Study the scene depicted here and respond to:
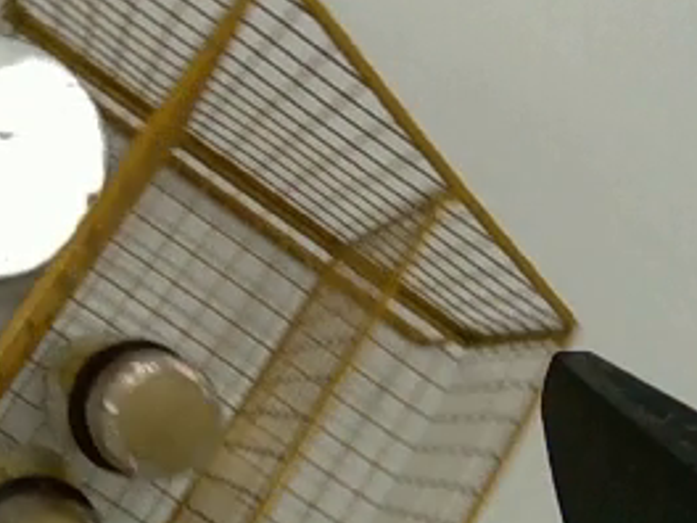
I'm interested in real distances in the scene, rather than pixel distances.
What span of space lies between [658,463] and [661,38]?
1.470 ft

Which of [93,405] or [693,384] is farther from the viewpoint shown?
[693,384]

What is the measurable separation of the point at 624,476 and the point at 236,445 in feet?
1.02

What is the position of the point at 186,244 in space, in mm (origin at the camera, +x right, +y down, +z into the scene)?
(-68, -7, 428)

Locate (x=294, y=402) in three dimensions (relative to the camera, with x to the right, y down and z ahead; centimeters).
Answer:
(-2.3, 5.9, 43.0)

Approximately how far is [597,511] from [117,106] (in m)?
0.34

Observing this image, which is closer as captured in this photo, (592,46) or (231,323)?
(231,323)

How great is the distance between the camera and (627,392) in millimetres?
124

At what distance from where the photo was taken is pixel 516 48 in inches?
19.39

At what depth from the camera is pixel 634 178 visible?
19.80 inches

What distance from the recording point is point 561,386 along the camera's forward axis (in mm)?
145

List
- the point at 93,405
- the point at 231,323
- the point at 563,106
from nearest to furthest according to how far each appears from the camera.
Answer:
the point at 93,405, the point at 231,323, the point at 563,106

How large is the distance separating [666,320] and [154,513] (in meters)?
0.25

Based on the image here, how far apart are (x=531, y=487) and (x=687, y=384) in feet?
0.31

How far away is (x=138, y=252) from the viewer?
421mm

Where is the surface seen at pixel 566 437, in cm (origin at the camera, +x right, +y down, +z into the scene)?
(2.9, 2.4, 14.2)

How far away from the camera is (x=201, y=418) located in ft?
0.76

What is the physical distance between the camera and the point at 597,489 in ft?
0.42

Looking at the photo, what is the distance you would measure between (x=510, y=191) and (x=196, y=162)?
0.15 m

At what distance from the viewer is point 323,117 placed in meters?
0.45

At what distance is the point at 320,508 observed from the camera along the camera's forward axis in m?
0.43

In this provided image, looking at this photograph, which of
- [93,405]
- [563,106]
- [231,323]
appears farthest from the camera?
[563,106]
